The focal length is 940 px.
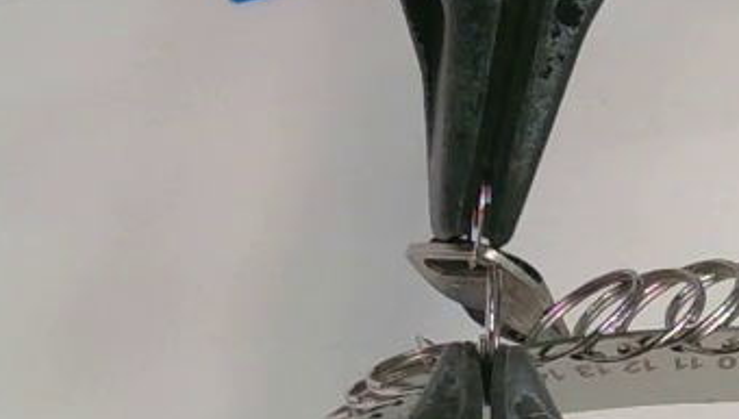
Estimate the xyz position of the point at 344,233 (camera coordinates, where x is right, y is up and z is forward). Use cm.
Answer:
(-1.1, -1.2, 47.4)

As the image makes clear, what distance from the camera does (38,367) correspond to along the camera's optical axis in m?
0.531

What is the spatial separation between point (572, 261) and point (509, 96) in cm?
28.1

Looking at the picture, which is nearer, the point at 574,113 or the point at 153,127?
the point at 574,113

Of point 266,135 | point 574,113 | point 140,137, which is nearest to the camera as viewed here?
point 574,113

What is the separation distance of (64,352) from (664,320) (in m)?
0.441

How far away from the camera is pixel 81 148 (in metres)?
0.605

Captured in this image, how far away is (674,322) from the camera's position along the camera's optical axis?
14.3cm

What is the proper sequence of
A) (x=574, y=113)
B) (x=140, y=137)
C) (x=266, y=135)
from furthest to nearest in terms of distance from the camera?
1. (x=140, y=137)
2. (x=266, y=135)
3. (x=574, y=113)

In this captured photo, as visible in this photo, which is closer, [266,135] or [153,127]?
[266,135]

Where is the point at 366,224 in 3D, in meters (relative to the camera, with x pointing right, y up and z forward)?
(0.000, -0.008, 0.470)

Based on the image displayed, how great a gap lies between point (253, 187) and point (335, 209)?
0.191 feet

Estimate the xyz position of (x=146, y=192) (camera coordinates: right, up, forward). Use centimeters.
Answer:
(-12.4, 0.9, 55.9)

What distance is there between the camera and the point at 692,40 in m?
0.433

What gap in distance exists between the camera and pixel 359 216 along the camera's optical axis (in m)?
0.475

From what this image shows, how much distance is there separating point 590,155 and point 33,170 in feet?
1.187

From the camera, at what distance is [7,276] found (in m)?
0.580

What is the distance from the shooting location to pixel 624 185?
41.2 cm

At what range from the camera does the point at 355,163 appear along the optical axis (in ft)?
1.617

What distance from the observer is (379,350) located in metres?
0.431

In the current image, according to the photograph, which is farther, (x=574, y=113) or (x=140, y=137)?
(x=140, y=137)

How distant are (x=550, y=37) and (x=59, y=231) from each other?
1.615 ft

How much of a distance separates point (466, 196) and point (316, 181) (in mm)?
359
